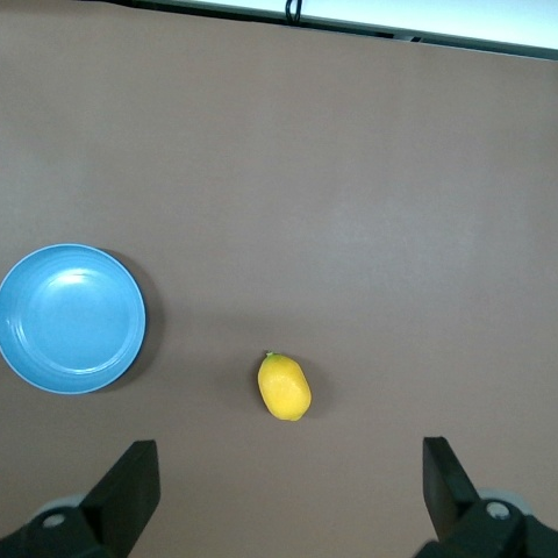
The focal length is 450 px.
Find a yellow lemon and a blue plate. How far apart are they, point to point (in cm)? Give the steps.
Yellow lemon: pixel (284, 387), depth ≈ 55.5 cm
Blue plate: pixel (69, 317), depth ≈ 59.9 cm
Offset in the image plane ≈ 30.4 cm
Depth offset = 59.9 - 55.5 = 4.4 cm
Distance = √(offset in the image plane² + depth offset²) = √(30.4² + 4.4²) = 30.7 cm
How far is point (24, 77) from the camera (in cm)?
60.3
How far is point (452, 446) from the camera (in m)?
0.621
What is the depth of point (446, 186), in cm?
61.7
